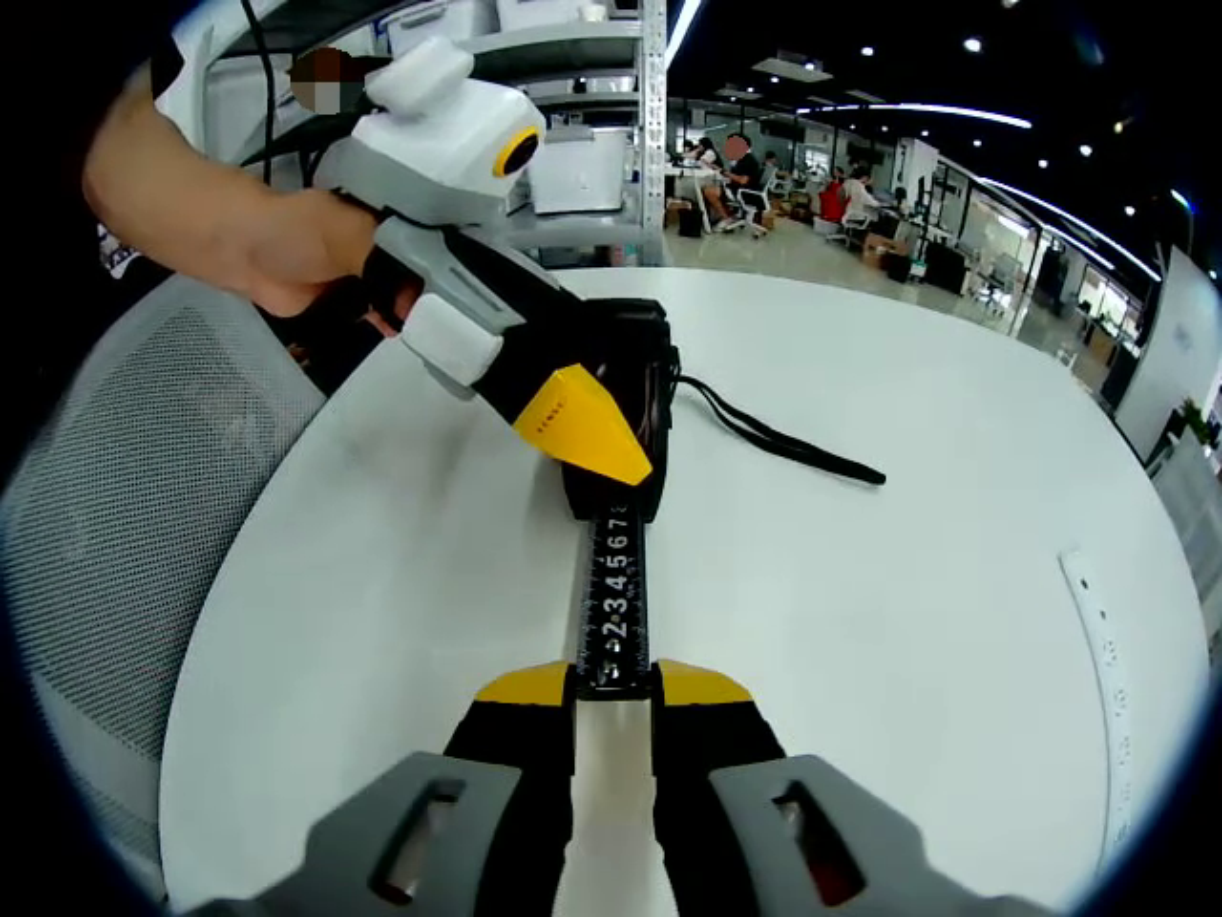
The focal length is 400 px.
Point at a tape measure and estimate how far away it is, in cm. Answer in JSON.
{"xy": [613, 639], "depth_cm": 12.1}
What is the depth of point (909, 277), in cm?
313.8
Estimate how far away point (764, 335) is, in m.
0.328
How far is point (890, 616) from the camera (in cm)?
14.6
